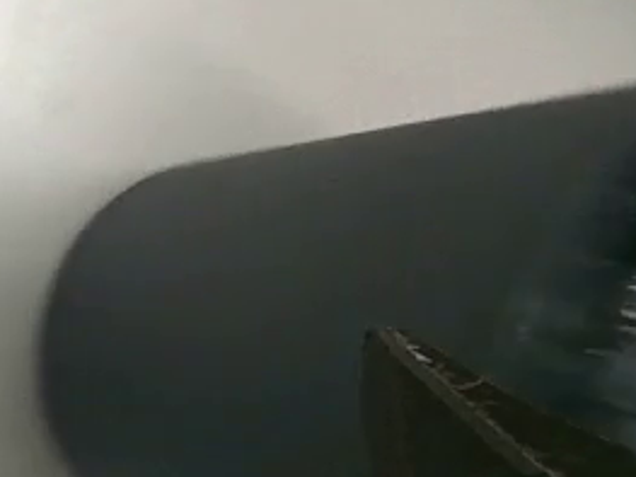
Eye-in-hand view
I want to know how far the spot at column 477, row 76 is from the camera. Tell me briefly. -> Roughly 0.486m from the viewpoint.
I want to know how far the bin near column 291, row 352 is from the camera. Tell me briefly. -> Roughly 0.224m from the viewpoint.
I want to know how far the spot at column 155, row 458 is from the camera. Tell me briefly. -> Roughly 0.270m from the viewpoint.
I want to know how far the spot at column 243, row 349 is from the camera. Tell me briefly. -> Roughly 0.239m from the viewpoint.
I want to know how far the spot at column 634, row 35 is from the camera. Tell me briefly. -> Roughly 0.552m from the viewpoint.
